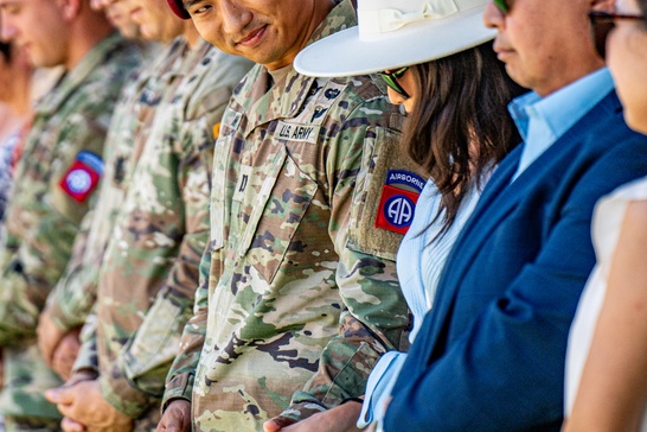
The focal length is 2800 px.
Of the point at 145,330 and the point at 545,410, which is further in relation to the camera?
the point at 145,330

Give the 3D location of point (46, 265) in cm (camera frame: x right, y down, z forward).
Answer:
(-80, 14, 812)

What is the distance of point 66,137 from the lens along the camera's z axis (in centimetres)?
820

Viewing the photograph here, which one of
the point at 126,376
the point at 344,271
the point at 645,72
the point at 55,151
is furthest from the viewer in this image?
the point at 55,151

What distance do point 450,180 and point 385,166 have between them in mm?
460

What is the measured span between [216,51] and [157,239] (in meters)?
0.49

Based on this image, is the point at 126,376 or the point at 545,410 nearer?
the point at 545,410

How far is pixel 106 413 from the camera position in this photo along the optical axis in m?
6.70

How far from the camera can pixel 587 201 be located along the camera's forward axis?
3971 millimetres

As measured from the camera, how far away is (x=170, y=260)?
22.5 ft

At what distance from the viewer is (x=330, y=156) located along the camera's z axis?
17.7ft

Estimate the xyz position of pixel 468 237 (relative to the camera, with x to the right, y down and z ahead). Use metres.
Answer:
(0.23, 0.03, 4.39)

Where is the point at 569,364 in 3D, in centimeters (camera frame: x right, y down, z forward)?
(33, 20, 380)

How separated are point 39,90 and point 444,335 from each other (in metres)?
4.75

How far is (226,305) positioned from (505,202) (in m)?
1.53

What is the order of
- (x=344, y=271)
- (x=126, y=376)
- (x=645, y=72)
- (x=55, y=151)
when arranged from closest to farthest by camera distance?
(x=645, y=72)
(x=344, y=271)
(x=126, y=376)
(x=55, y=151)

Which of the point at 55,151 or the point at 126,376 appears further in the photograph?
the point at 55,151

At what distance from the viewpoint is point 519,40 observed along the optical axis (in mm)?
4401

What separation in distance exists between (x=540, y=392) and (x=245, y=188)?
1812 mm

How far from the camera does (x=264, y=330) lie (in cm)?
553

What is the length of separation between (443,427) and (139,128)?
11.0ft

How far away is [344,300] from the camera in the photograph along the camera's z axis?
5.28 metres

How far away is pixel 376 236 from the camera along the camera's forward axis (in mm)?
5231
